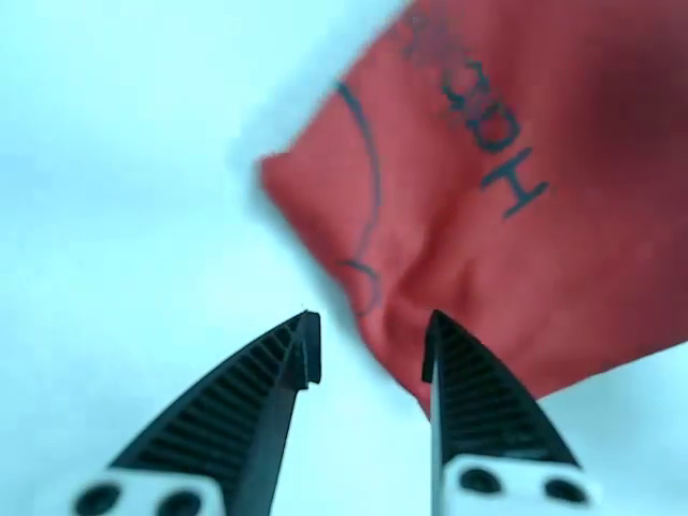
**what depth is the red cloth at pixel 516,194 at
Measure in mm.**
About 188 millimetres

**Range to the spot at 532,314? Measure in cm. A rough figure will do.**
About 20 centimetres

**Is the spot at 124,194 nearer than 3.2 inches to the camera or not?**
No

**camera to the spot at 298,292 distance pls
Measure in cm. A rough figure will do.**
About 20 centimetres

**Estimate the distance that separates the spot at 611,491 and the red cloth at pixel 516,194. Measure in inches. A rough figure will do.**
About 6 inches

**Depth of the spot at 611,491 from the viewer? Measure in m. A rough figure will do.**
About 0.24 metres

